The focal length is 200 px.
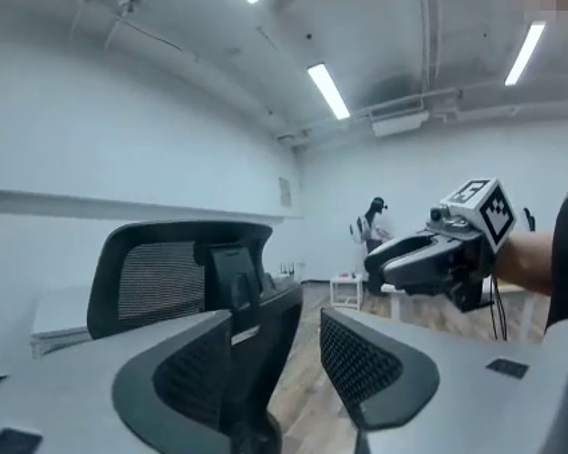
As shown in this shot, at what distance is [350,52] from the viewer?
6.426 ft

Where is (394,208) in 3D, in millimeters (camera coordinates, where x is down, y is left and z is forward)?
(-290, -1906, 3245)

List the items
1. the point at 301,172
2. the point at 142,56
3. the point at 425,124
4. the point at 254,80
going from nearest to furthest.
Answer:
the point at 142,56 < the point at 254,80 < the point at 425,124 < the point at 301,172

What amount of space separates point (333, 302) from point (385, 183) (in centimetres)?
218.2

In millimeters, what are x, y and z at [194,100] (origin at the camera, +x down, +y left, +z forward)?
(-1525, 1073, 2033)

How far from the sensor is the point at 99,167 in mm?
1240

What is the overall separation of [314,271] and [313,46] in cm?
367.5

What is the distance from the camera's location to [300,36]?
1.719 meters

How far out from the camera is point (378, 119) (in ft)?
8.978

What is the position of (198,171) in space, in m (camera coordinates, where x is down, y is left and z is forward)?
(-0.622, 0.963, 2.099)

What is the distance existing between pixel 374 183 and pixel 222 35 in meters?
3.188

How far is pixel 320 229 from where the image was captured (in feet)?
12.801

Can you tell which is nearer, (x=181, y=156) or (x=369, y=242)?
(x=181, y=156)

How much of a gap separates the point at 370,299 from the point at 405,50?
348.7 cm

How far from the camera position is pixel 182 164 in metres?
1.931

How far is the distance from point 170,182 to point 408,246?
208.6 centimetres

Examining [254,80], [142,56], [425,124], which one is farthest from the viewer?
[425,124]

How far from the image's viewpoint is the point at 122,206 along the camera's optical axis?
1.481 metres

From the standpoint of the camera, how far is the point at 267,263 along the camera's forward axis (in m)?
3.137

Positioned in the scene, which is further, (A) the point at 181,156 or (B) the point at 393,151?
(B) the point at 393,151

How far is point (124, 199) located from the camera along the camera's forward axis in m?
1.440

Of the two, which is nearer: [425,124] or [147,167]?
[147,167]

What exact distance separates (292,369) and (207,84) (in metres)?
3.166
